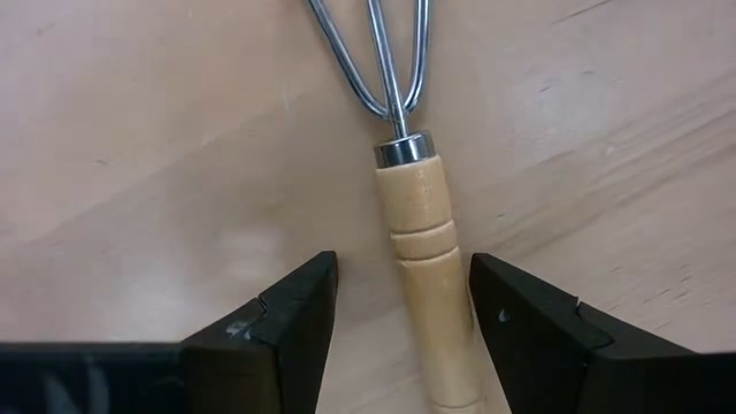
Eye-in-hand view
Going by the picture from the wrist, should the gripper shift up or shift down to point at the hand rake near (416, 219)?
up

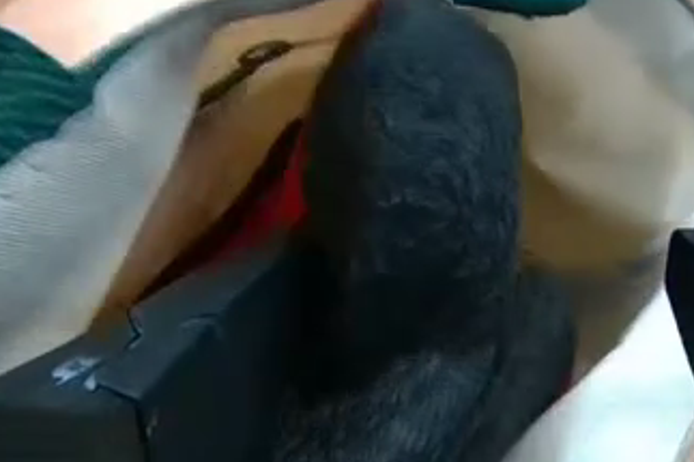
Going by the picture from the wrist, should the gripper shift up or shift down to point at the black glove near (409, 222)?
up

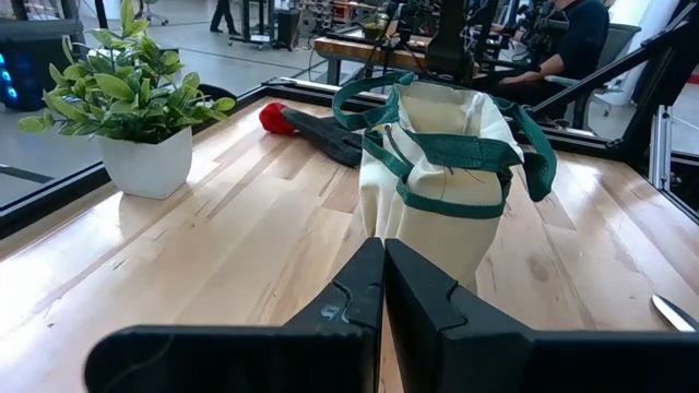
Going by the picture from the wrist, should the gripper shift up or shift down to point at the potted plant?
up

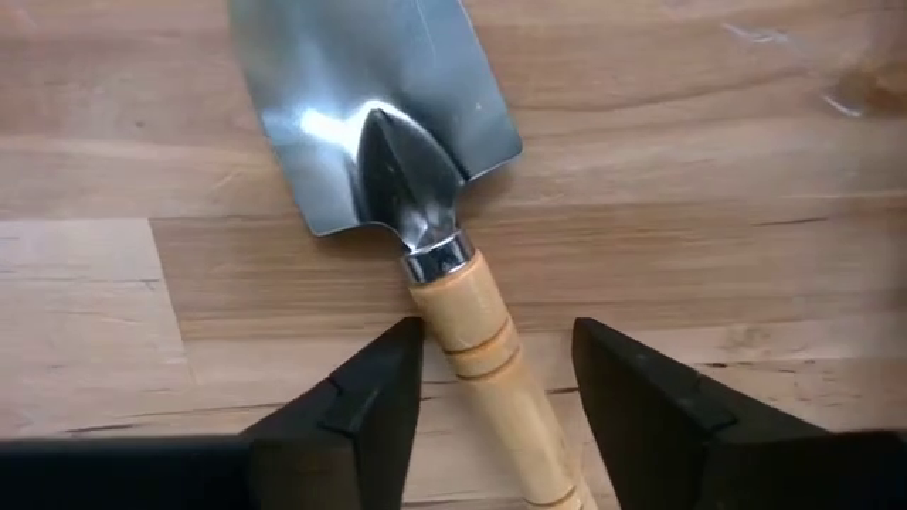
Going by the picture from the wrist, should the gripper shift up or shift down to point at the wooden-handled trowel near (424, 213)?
up

